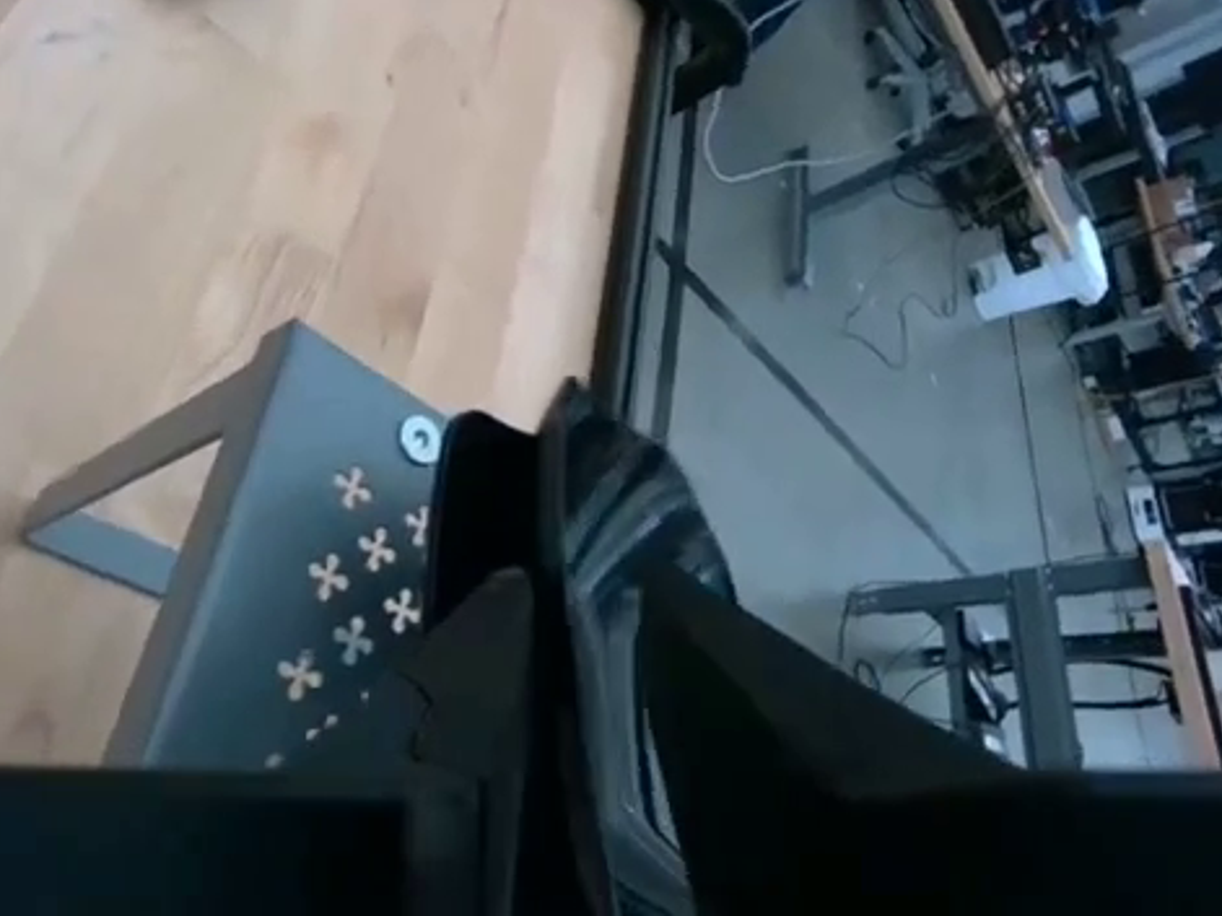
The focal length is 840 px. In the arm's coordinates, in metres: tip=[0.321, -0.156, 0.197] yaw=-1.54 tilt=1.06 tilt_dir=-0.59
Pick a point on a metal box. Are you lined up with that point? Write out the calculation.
Metal box: pixel (273, 634)
Spot straight below the gripper: (579, 598)
Offset right in the image ≈ -0.017 m
Offset up in the image ≈ 0.000 m
Image right, in the arm's axes = (cos(yaw), sin(yaw)) = (cos(-1.54), sin(-1.54)) = (0.031, -1.000)
Image up, in the arm's axes = (-sin(yaw), cos(yaw)) = (1.000, 0.031)
Move = offset right · image right + offset up · image up = -0.017 · (0.031, -1.000) + 0.000 · (1.000, 0.031) = (-0.001, 0.017) m
Goal = tip + move = (0.321, -0.156) + (-0.001, 0.017) = (0.320, -0.139) m
Length of the move = √((-0.001)² + 0.017²) = 0.017 m
Lined up (within 0.02 m)? 0.017 < 0.02, so yes
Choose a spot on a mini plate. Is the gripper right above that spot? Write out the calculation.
Mini plate: pixel (611, 538)
Spot straight below the gripper: (579, 598)
Offset right in the image ≈ 0.003 m
Offset up in the image ≈ 0.008 m
Image right, in the arm's axes = (cos(yaw), sin(yaw)) = (cos(-1.54), sin(-1.54)) = (0.031, -1.000)
Image up, in the arm's axes = (-sin(yaw), cos(yaw)) = (1.000, 0.031)
Move = offset right · image right + offset up · image up = 0.003 · (0.031, -1.000) + 0.008 · (1.000, 0.031) = (0.008, -0.003) m
Goal = tip + move = (0.321, -0.156) + (0.008, -0.003) = (0.329, -0.159) m
Length of the move = √(0.008² + (-0.003)²) = 0.009 m
Lined up (within 0.02 m)? 0.009 < 0.02, so yes
